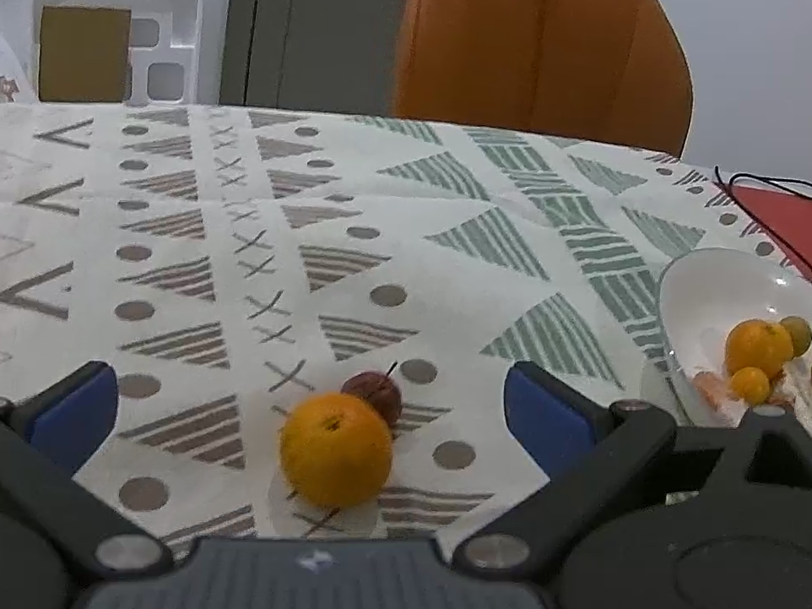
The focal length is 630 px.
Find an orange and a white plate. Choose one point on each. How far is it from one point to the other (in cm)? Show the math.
Orange: pixel (332, 438), depth ≈ 20.6 cm
White plate: pixel (711, 290), depth ≈ 33.0 cm
Gap across the image ≈ 24.1 cm
Depth gap = 33.0 - 20.6 = 12.4 cm
Distance = √(gap across the image² + depth gap²) = √(24.1² + 12.4²) = 27.1 cm
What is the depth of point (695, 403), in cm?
23.9
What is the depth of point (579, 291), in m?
0.348
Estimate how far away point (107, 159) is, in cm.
39.3
